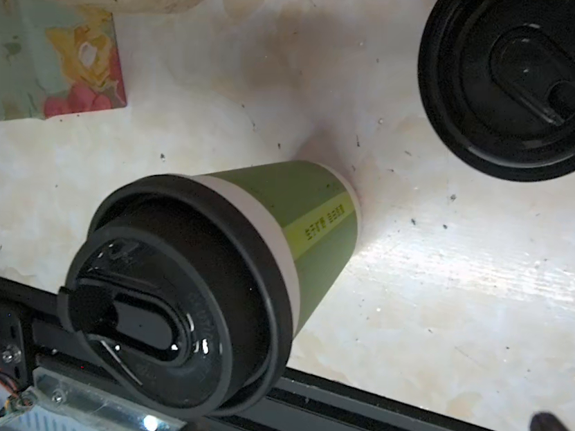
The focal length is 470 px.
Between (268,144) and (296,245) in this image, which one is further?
(268,144)

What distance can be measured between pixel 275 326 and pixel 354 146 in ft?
0.405

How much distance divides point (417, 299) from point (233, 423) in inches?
6.78

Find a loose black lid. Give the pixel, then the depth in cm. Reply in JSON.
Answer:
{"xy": [533, 61], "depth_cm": 18.6}

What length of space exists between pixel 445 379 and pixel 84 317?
0.622 feet

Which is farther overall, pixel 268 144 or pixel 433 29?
pixel 268 144

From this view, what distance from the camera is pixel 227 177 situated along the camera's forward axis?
0.193 m

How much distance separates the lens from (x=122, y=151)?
13.65 inches

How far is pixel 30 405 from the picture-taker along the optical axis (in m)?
0.453

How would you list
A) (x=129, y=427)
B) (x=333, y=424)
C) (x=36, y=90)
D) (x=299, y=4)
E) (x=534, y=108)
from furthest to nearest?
(x=129, y=427), (x=333, y=424), (x=36, y=90), (x=299, y=4), (x=534, y=108)

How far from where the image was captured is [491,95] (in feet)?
0.654

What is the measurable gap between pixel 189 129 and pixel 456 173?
17.3 centimetres

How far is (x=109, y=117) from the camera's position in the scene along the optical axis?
0.345 m

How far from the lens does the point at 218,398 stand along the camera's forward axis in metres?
0.174

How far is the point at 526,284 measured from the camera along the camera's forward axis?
229 mm

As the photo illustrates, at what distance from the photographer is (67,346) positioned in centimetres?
42.7

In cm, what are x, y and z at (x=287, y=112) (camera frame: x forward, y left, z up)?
(27.5, -0.2, 5.7)

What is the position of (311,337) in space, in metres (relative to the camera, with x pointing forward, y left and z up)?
(0.305, -0.018, -0.071)
